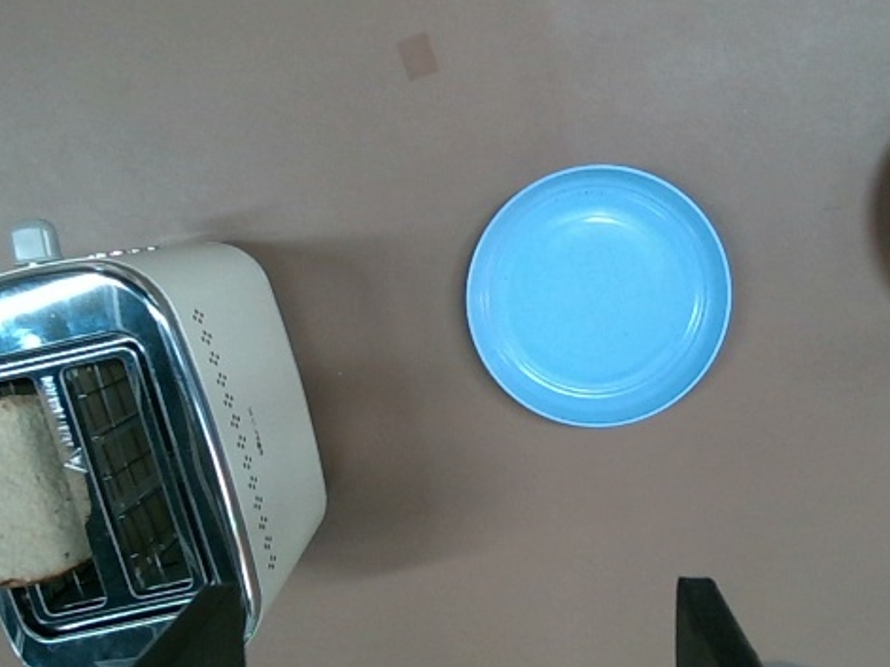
[request] In photo terms, if a rope tied to the blue plate @ (599, 282) is pulled leftwards, does the blue plate @ (599, 282) move away from the centre or toward the centre?
1: toward the centre
2: away from the centre
[reply] 1
[request] Should a centred tool travel away from or towards the left side of the frame to grab the blue plate @ (599, 282)?
1: towards
2: away from
[reply] 2
